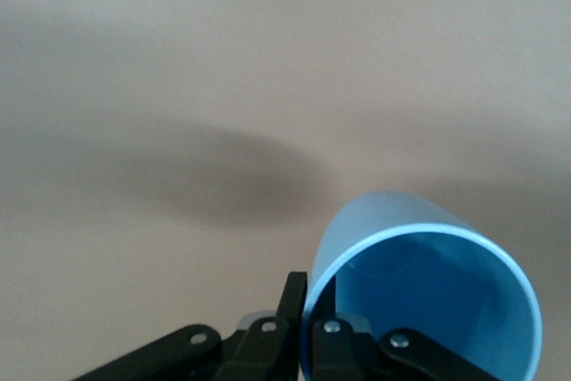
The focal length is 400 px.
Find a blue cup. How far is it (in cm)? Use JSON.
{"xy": [410, 267], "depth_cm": 23.1}
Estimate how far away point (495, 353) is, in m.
0.146
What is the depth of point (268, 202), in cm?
32.5
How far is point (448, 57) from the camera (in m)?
0.304
